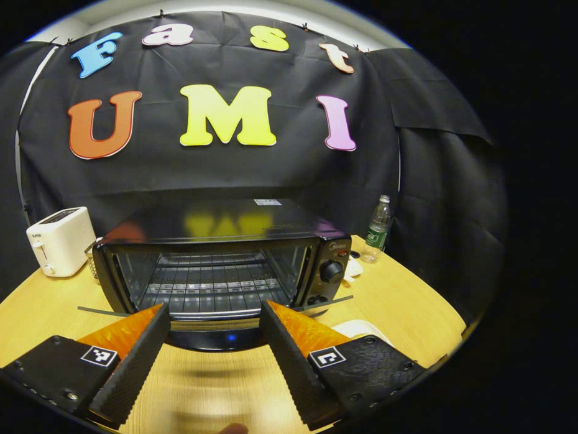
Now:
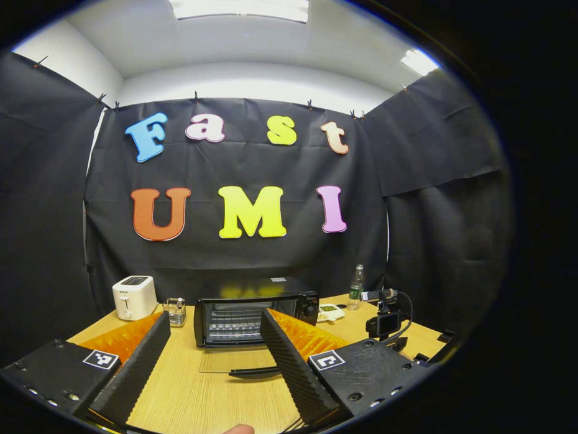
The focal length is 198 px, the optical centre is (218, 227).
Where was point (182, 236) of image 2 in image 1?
[129, 148]
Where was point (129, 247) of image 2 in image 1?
[64, 173]
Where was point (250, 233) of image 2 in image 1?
[225, 139]
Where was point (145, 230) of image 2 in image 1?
[82, 147]
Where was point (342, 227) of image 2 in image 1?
[351, 146]
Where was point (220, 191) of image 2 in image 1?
[183, 90]
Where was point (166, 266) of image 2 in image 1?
[111, 191]
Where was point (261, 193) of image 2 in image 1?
[241, 92]
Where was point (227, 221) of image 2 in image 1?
[191, 123]
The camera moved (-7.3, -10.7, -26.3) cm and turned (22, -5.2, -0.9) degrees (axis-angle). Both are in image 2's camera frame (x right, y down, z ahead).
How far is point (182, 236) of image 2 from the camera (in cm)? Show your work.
In image 1: (129, 148)
Lens distortion: too large to triangulate
Estimated depth ≈ 94.1 cm
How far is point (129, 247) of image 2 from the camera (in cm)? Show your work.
In image 1: (64, 173)
Lens distortion: too large to triangulate
Estimated depth ≈ 92.6 cm
